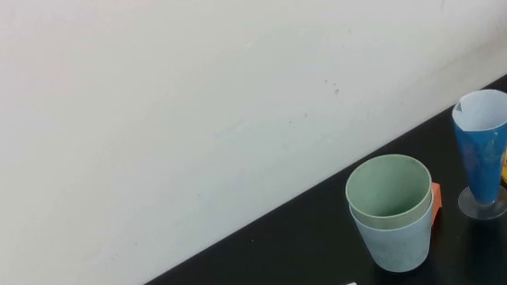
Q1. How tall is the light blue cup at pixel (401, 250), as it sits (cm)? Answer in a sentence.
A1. As it sits, the light blue cup at pixel (401, 250) is 7.9 cm tall.

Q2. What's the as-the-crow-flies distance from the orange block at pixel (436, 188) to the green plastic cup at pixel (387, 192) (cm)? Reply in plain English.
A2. Straight-line distance, the orange block at pixel (436, 188) to the green plastic cup at pixel (387, 192): 6.3 cm.

